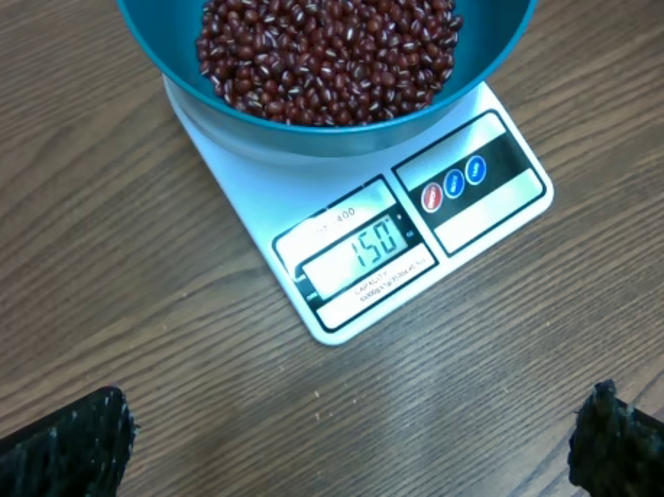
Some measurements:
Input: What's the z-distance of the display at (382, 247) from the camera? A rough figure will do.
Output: 240 mm.
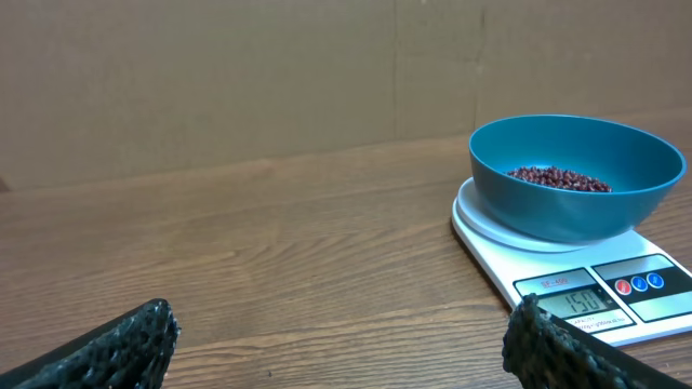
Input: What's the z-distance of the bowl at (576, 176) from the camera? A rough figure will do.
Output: 361 mm.
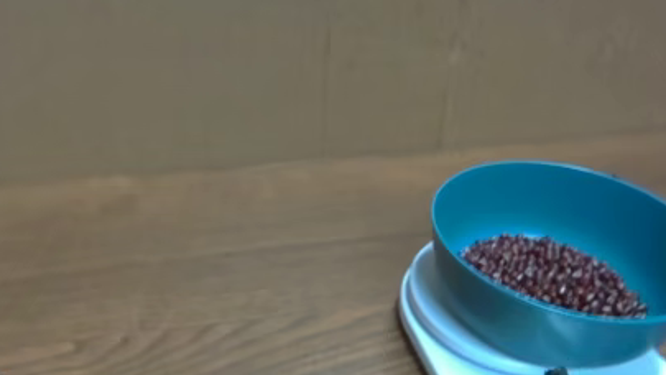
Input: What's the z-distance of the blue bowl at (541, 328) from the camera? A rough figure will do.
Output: 301 mm.
